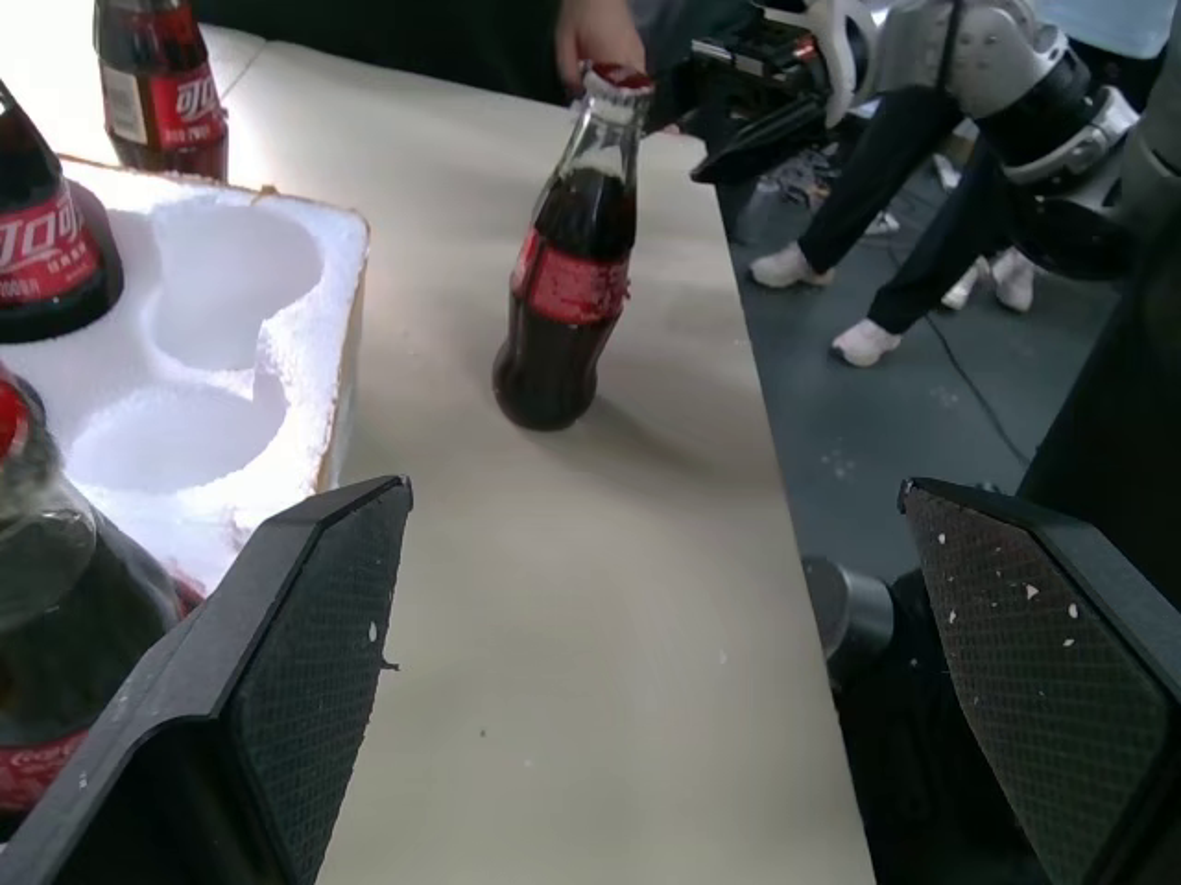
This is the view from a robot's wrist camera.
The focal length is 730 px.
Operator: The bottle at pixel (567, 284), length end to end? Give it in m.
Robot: 0.167 m
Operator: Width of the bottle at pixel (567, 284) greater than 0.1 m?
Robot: nope
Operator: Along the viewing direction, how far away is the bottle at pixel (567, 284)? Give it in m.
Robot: 0.313 m
